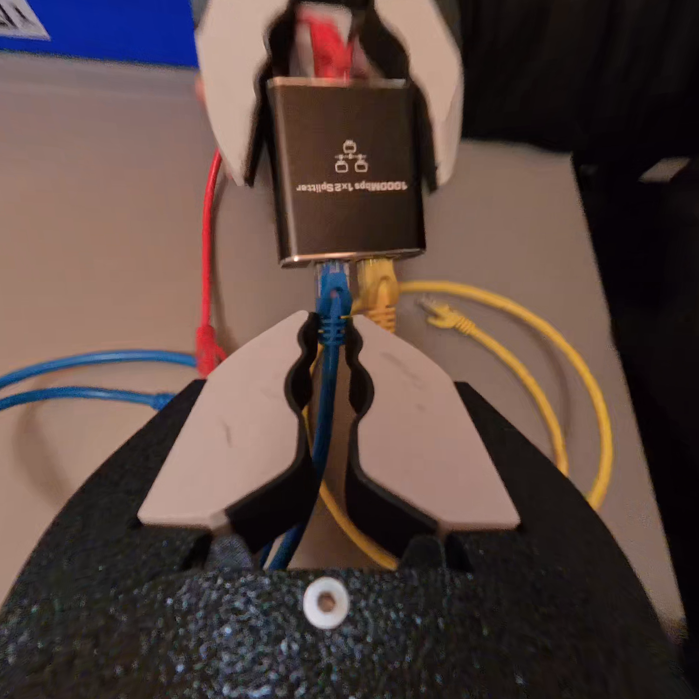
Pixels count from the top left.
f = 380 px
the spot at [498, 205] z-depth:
28.2 cm
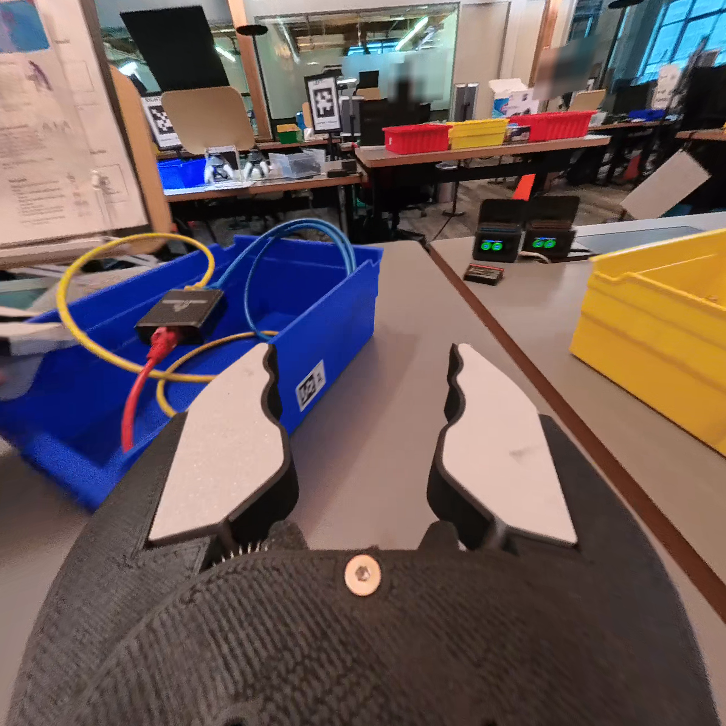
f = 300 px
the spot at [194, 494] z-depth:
6.6 cm
